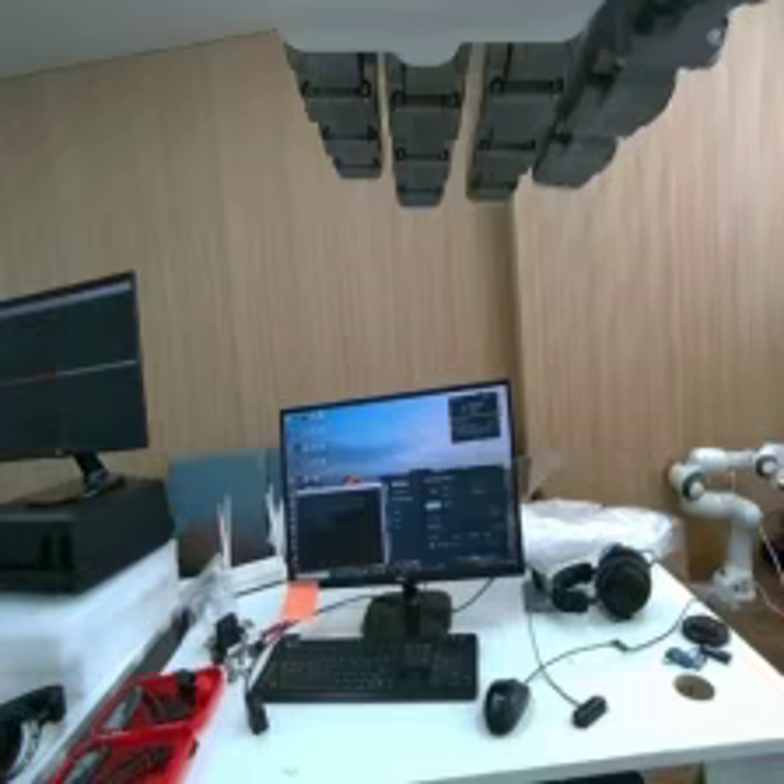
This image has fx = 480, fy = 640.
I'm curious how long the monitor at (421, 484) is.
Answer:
~54.2 centimetres
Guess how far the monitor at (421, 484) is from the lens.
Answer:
~108.5 centimetres
